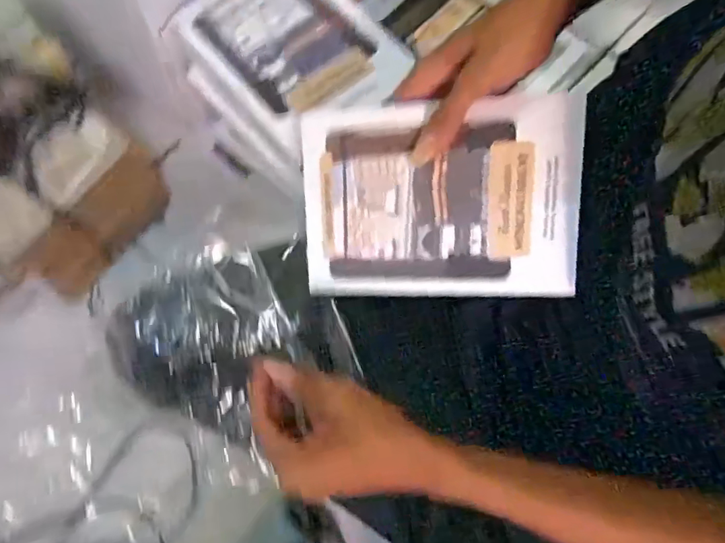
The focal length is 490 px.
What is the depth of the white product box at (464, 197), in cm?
37.1
